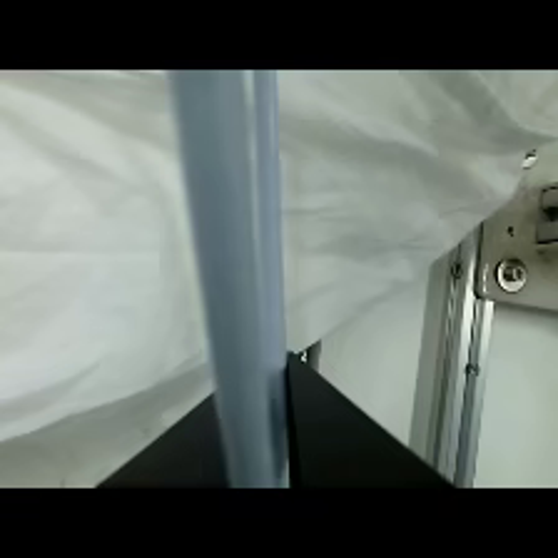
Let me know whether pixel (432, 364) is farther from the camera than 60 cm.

no

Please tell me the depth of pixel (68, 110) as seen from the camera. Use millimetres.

269 mm

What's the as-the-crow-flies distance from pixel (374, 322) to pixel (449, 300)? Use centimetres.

4.8 cm

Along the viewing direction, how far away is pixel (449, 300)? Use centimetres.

33.9 cm

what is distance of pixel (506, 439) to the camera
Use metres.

0.349 m

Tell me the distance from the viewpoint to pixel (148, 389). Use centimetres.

28.1 cm

